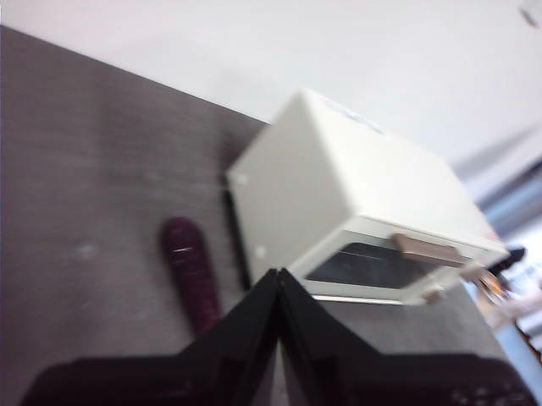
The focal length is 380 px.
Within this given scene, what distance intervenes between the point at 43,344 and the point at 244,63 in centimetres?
53.8

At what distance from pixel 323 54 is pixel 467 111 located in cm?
47.6

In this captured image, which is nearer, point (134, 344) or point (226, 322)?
point (226, 322)

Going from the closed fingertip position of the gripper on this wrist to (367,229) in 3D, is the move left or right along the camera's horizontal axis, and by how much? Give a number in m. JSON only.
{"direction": "right", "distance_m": 0.093}

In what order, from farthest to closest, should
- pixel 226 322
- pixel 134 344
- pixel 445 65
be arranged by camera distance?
pixel 445 65, pixel 134 344, pixel 226 322

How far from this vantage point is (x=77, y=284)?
0.371m

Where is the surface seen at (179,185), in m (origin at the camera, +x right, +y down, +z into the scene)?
(-0.138, -0.026, 0.542)

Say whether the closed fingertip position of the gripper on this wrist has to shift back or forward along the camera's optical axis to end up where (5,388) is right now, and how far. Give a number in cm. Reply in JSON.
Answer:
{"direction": "forward", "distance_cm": 16.5}

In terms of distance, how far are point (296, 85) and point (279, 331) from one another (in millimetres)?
703

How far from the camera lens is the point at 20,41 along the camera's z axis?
20.91 inches

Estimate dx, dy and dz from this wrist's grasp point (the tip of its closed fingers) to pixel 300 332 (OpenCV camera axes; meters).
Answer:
(0.004, -0.001, -0.037)

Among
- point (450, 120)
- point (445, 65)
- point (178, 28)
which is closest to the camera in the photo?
point (178, 28)

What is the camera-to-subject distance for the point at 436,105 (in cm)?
92.6

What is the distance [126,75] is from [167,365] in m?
0.661

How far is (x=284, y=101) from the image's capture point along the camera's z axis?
31.00 inches

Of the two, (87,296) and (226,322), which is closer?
(226,322)

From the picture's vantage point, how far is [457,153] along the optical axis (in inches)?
44.13

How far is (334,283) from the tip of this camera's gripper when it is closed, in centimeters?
39.6

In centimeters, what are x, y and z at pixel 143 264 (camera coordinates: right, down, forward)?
(-14.8, 6.7, 42.8)

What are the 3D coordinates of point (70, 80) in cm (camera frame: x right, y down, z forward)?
(-29.0, -17.3, 54.3)

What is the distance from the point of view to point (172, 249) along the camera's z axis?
43.1 cm

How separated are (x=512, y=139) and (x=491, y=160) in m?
0.087

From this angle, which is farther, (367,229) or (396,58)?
(396,58)

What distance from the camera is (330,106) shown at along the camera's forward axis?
50.2 cm

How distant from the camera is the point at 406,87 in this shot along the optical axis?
0.853 metres

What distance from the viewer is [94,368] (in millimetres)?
55

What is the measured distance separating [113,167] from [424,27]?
61.8cm
